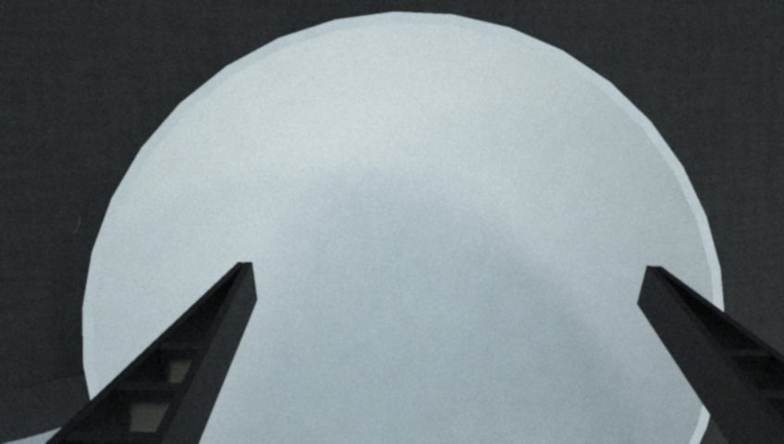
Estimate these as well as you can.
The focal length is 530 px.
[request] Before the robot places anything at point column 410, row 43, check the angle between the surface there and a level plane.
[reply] Approx. 76°.
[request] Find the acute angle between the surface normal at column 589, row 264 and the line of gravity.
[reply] Approx. 47°.
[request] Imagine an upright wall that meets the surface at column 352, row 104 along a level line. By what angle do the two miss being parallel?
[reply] Approx. 33°.
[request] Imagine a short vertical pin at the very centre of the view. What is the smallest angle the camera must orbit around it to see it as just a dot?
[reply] Approx. 5°.
